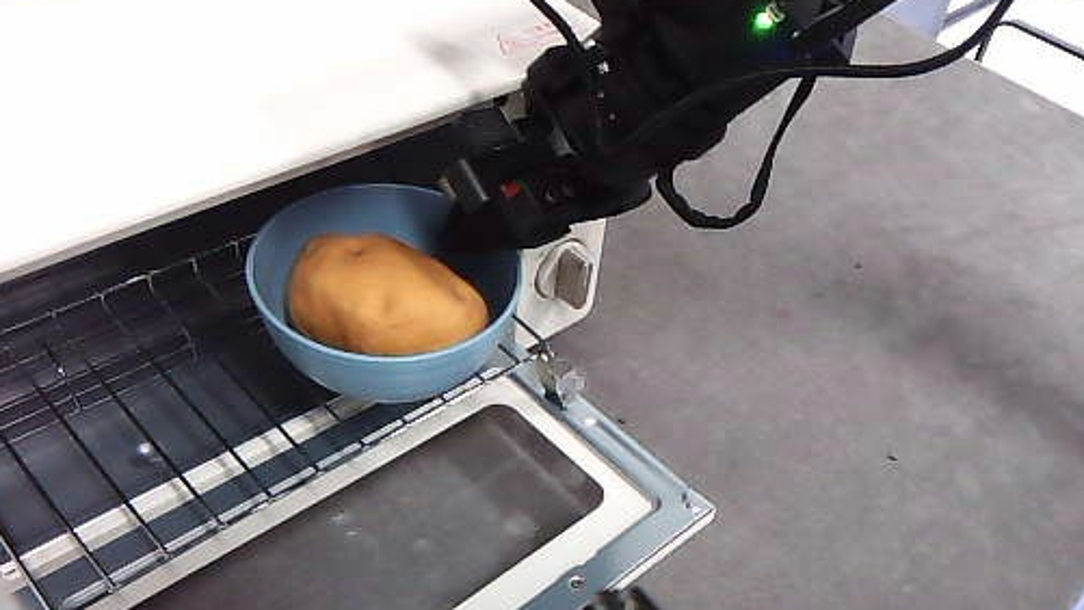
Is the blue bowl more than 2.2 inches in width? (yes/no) Yes.
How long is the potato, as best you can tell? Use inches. 3.4
